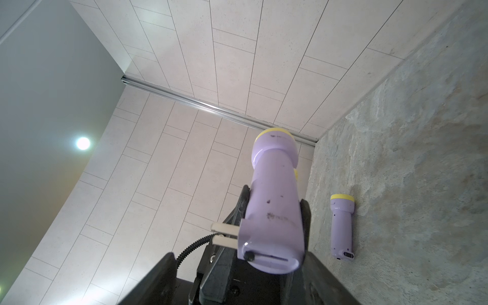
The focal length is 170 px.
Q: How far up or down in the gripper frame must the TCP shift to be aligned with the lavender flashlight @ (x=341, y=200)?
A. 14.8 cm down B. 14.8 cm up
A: A.
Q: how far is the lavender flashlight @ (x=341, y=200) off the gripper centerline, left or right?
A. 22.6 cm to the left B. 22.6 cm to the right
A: B.
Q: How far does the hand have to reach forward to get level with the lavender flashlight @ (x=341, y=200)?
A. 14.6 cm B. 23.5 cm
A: B.
